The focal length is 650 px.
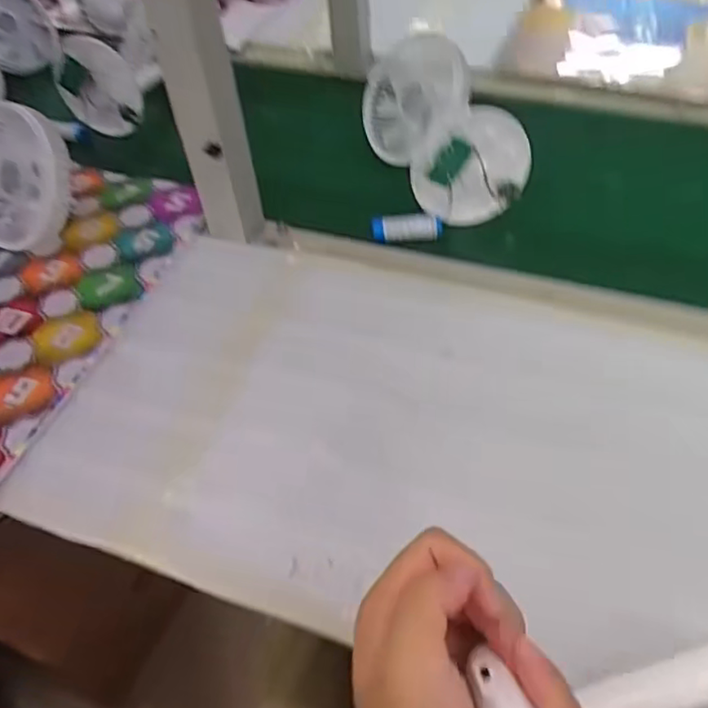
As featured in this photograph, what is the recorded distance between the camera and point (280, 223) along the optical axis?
641 mm

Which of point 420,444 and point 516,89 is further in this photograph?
point 516,89

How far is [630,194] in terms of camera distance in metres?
0.703

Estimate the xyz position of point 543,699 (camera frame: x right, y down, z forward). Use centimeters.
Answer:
(7.1, 13.0, 24.4)

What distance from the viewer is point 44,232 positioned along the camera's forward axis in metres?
0.617

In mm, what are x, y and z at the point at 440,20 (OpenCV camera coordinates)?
(121, -467, 909)

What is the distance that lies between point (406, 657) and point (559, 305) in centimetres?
47.8

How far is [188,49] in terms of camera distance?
479 millimetres

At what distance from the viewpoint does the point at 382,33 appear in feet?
2.932

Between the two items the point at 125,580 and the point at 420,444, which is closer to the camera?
the point at 420,444

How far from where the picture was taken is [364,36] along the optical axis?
808 mm

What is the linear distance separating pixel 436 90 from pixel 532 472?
41.1 cm

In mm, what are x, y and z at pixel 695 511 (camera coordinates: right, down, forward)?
(309, 142, 587)

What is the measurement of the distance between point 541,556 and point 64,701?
0.804 m

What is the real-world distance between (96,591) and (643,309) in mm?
873

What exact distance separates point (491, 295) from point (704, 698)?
0.436 metres

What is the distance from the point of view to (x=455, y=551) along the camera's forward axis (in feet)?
0.919

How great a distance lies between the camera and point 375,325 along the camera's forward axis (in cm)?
60.2

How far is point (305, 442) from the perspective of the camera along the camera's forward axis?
1.768 feet

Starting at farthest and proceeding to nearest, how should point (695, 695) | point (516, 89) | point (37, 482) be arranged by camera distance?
point (516, 89)
point (37, 482)
point (695, 695)

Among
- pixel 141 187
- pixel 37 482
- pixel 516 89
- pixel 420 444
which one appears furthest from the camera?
pixel 516 89

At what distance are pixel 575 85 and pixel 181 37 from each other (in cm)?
48.7

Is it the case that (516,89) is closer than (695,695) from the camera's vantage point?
No
